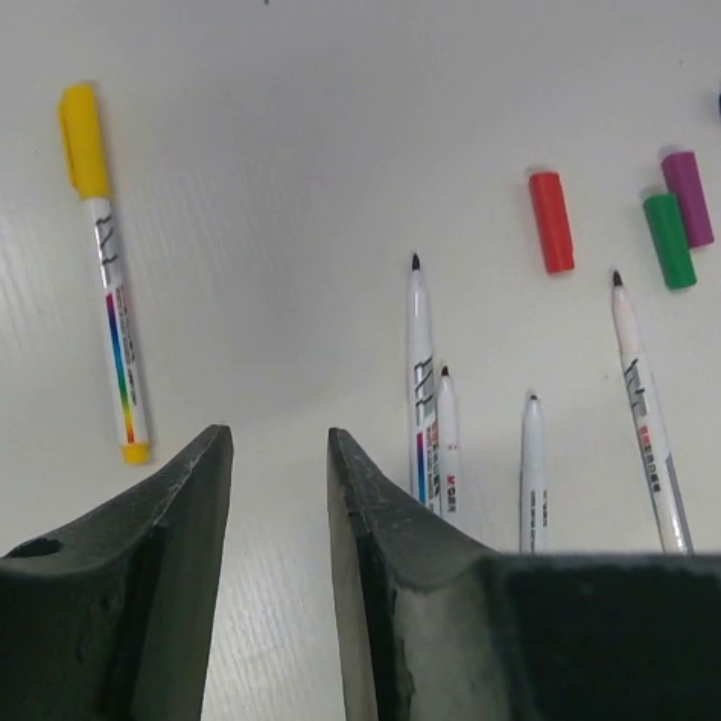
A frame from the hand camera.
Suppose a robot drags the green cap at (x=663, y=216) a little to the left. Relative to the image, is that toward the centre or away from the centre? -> Toward the centre.
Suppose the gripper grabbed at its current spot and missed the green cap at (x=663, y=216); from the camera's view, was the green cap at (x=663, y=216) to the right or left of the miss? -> Right.
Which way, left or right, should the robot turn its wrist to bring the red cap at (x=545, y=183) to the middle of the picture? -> Right.
